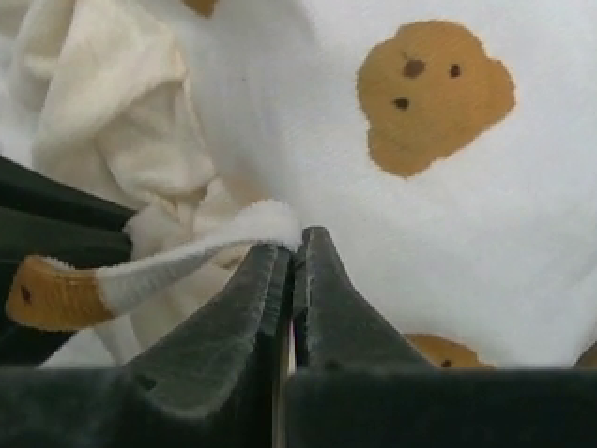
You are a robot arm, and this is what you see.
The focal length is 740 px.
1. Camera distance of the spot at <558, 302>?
197 mm
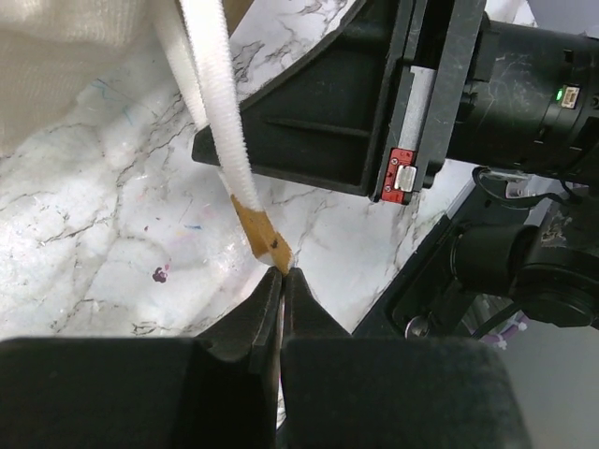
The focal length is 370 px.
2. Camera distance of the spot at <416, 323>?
318 mm
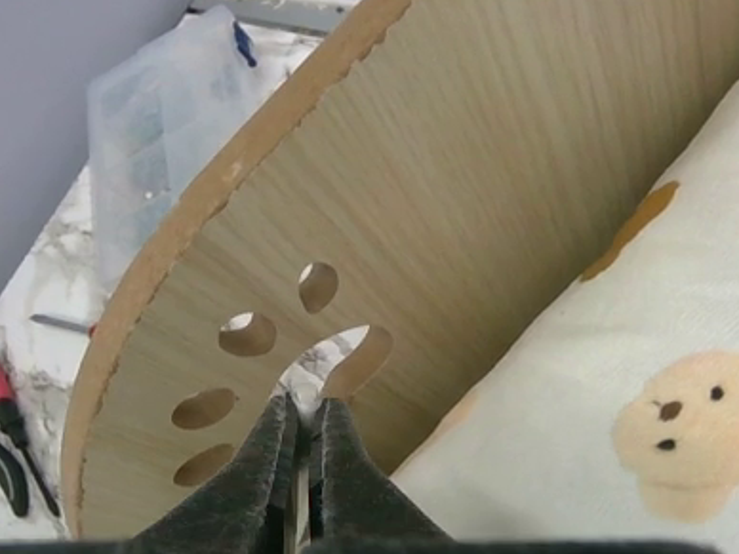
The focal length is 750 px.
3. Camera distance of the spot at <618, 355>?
171 mm
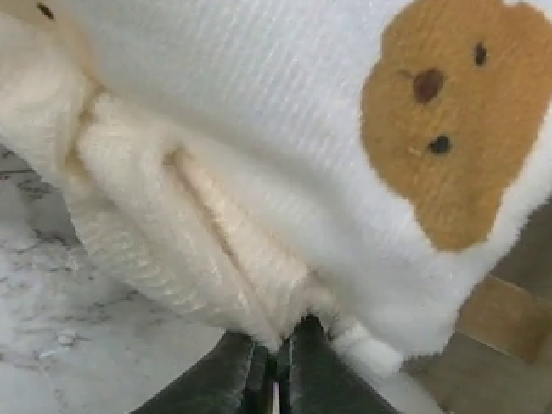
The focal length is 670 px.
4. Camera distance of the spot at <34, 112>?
117 mm
